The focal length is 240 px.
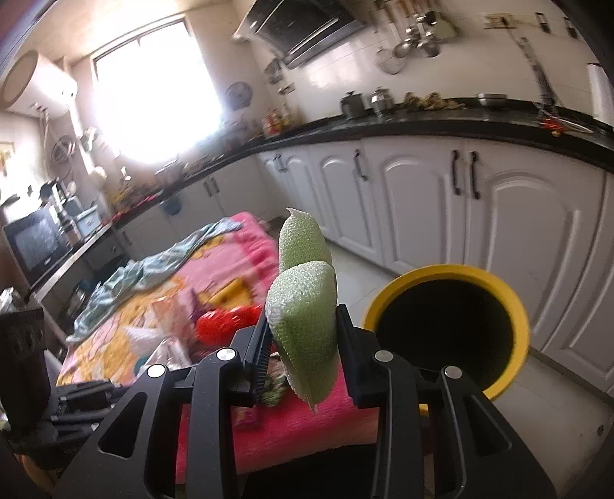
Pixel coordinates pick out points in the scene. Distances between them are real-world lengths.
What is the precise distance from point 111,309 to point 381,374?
805 millimetres

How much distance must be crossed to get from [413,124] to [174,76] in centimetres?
235.7

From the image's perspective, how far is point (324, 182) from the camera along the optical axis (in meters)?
1.141

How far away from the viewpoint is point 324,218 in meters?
1.352

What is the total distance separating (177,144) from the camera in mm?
1827

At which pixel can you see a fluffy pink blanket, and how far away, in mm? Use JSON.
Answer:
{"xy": [292, 422], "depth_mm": 201}

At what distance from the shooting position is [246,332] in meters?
0.096

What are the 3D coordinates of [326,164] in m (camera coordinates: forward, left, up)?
(1.029, -0.098, 0.406)

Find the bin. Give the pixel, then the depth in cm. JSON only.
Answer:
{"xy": [503, 296], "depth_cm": 27.8}

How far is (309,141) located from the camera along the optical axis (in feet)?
3.355

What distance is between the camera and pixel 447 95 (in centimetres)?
76.5

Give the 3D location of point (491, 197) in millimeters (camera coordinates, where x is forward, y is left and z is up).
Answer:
(443, -469, 139)

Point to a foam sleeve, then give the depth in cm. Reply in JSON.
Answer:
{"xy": [305, 307], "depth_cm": 9.1}

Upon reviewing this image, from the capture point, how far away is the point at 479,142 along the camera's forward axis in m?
0.394

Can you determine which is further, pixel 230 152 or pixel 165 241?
pixel 230 152

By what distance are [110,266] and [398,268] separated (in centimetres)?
187.8

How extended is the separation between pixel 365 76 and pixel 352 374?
1535 mm

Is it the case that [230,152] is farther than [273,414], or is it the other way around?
[230,152]

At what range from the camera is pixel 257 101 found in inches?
79.88

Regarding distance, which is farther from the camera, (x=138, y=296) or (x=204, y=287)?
(x=138, y=296)
